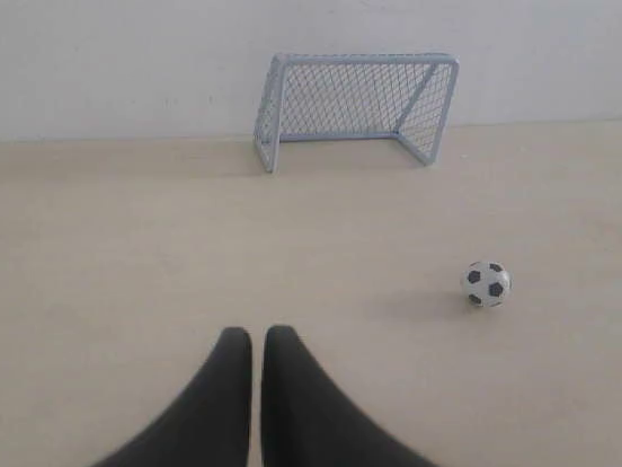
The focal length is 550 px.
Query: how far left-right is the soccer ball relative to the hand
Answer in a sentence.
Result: I need to move sideways to line up with the soccer ball, and the move is 16.9 cm right.
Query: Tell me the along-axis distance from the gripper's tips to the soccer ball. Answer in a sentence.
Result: The forward distance from the fingertips along the approach axis to the soccer ball is 28.6 cm.
